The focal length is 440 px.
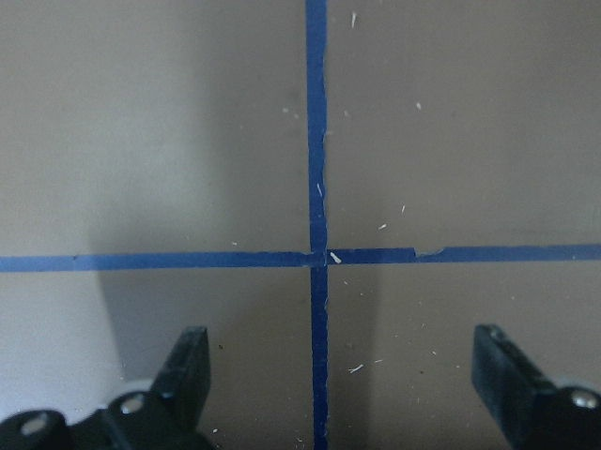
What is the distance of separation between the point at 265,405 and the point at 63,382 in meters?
0.131

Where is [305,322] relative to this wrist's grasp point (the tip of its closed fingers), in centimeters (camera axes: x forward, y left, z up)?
(10.7, 1.3, -2.1)

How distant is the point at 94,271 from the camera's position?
0.836 ft

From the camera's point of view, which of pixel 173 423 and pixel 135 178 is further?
pixel 135 178

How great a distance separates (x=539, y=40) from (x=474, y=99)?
39mm

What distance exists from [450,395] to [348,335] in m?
0.081

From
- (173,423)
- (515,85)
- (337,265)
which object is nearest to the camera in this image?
(173,423)

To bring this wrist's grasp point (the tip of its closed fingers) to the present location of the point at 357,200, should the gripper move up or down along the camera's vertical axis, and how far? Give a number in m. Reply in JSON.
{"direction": "up", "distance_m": 0.052}

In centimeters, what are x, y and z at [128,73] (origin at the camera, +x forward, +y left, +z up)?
(21.7, 8.9, 7.4)

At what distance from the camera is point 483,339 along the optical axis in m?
0.132

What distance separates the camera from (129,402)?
98 mm

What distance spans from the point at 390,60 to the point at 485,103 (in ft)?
0.173

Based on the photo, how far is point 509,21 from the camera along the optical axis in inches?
8.15

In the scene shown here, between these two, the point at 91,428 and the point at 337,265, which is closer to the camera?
the point at 91,428

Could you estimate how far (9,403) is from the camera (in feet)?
0.950

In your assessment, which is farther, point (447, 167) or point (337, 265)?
point (337, 265)

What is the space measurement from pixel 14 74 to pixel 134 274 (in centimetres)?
11.9

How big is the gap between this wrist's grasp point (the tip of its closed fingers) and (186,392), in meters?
0.060

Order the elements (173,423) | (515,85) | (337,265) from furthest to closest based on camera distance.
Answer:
(337,265) → (515,85) → (173,423)

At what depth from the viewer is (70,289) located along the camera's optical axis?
0.849 ft

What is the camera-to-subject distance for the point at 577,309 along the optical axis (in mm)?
260

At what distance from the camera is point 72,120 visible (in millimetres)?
225

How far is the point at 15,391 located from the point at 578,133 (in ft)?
1.217

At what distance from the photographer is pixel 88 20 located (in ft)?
0.683

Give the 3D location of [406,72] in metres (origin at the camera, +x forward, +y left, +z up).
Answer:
(0.215, -0.048, 0.074)

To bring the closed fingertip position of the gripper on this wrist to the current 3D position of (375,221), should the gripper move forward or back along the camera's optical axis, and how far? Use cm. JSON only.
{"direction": "forward", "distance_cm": 8.4}

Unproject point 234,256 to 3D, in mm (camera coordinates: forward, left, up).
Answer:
(250, 42, -19)
